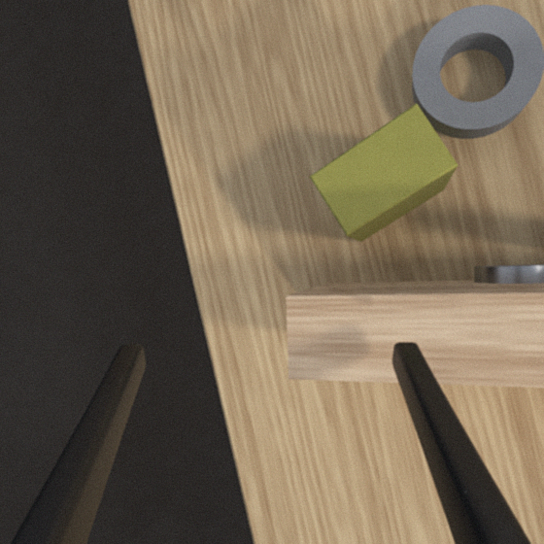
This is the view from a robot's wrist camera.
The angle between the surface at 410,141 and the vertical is 90 degrees.
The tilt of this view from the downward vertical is 15 degrees.
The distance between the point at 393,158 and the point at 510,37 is 95 millimetres.
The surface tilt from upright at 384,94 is 90 degrees.
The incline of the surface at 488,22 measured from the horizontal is 0 degrees.
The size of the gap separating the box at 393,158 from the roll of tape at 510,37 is 12 millimetres.
